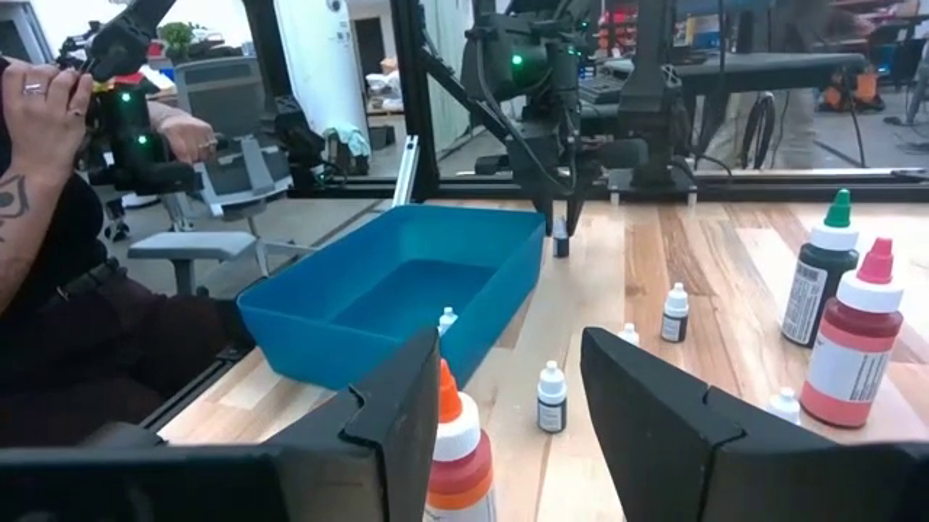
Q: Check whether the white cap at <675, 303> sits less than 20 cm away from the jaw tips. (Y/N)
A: N
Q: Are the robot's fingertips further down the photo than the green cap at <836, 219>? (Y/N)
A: Y
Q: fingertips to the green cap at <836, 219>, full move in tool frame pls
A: 25.2 cm to the right, 3.1 cm down, 22.4 cm forward
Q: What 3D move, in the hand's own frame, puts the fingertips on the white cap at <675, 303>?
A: 15.8 cm to the right, 10.7 cm down, 24.5 cm forward
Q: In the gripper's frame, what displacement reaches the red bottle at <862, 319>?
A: 21.3 cm to the right, 6.6 cm down, 13.9 cm forward
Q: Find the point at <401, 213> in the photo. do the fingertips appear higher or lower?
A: lower
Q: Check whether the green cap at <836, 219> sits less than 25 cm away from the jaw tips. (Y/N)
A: N
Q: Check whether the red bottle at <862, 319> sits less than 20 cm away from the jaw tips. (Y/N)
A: N
